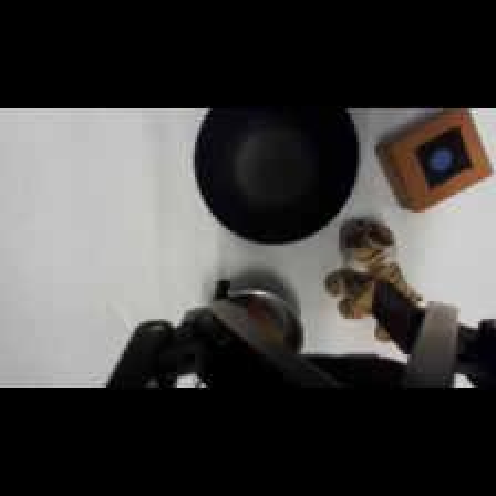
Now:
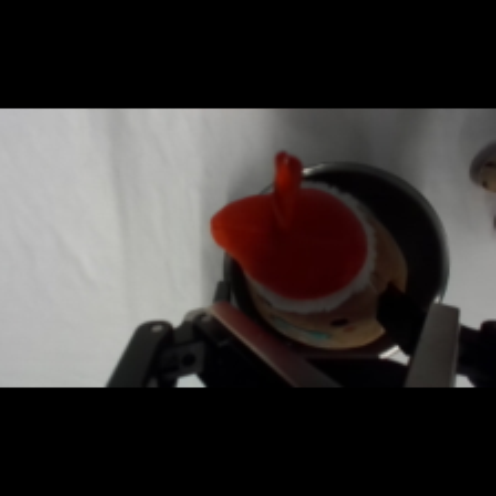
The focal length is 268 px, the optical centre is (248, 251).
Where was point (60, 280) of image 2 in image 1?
[109, 328]
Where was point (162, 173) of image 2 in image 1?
[171, 276]
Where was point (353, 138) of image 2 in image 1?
[267, 265]
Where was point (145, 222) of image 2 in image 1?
[160, 299]
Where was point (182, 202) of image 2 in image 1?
[181, 290]
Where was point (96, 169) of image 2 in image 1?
[135, 272]
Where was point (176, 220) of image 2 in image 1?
[177, 299]
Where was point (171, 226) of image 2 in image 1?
[174, 302]
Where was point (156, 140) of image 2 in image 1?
[168, 260]
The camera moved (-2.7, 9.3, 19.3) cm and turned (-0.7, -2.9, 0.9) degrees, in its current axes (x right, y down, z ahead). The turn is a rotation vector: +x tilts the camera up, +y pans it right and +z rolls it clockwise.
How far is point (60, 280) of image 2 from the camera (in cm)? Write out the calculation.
Same point in image 1: (109, 328)
Lens distortion: small
Corrected for the turn = (109, 328) rotated by (0.7, 2.9, -0.9) degrees = (127, 325)
Parallax in x = 127 - 60 = 67 px
Pixels from centre = 127 - 248 = -121 px
Depth = (focal length * move right - pixels from centre * move ahead) / parallax = (268 * (-2.7) - (-121) * 19.3) / 67 = (-723.6 - (-2335.3)) / 67 = 1611.7 / 67 = 24.1 cm
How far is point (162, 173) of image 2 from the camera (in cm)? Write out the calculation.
Same point in image 1: (171, 276)
Lens distortion: small
Corrected for the turn = (171, 276) rotated by (0.7, 2.9, -0.9) degrees = (186, 273)
Parallax in y = 273 - 173 = 100 px
Pixels from centre = 273 - 251 = 22 px
Depth = (focal length * move down - pixels from centre * move ahead) / parallax = (268 * 9.3 - 22 * 19.3) / 100 = (2492.4 - 424.6) / 100 = 2067.8 / 100 = 20.7 cm
